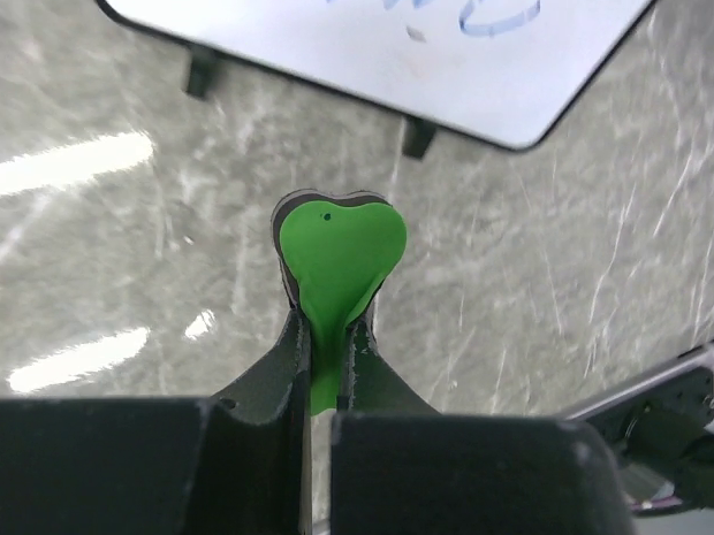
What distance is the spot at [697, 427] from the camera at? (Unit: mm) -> 405 mm.
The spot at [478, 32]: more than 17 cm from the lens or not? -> Yes.
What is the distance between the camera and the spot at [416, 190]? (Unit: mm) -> 343 mm.
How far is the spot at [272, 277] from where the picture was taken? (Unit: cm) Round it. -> 32 cm.
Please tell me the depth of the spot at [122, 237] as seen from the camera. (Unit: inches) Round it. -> 11 in.
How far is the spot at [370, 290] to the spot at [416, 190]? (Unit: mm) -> 224 mm.
